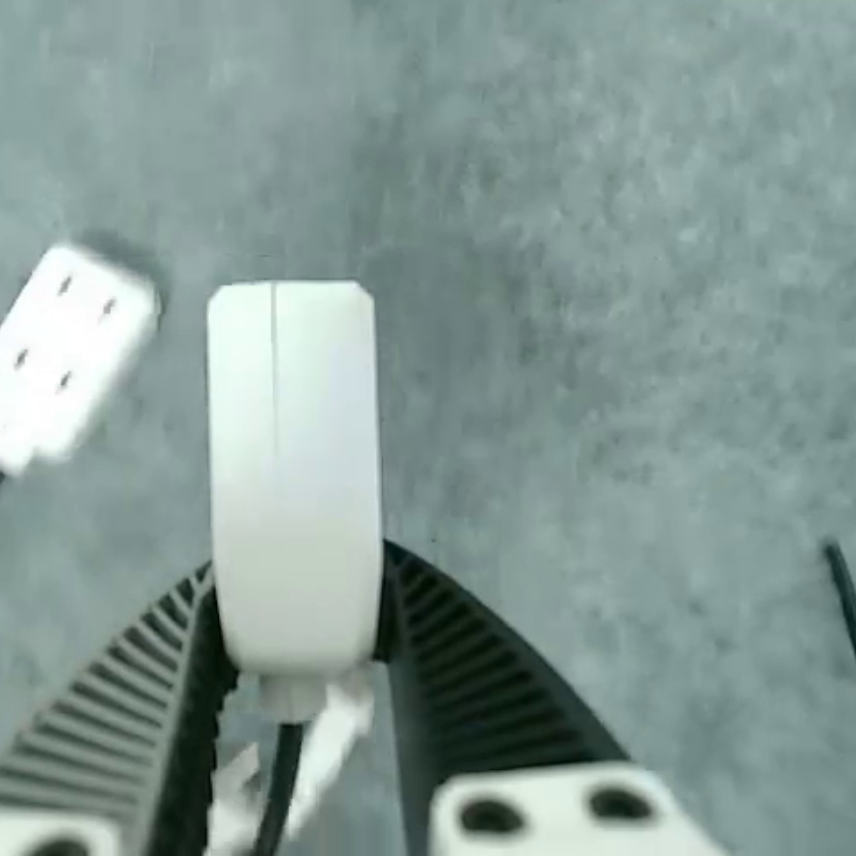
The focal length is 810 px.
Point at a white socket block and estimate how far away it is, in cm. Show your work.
Position in the image: (295, 446)
Edge pixels: (212, 504), (381, 500)
Span in pixels = √((381 - 212)² + (504 - 500)²) = 169 px
Real span ≈ 2.1 cm
Depth = focal length × real span / span in pixels = 810 × 2.1 / 169 = 10.1 cm
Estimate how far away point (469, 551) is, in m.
0.196
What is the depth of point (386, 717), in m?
0.201
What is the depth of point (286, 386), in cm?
10.0
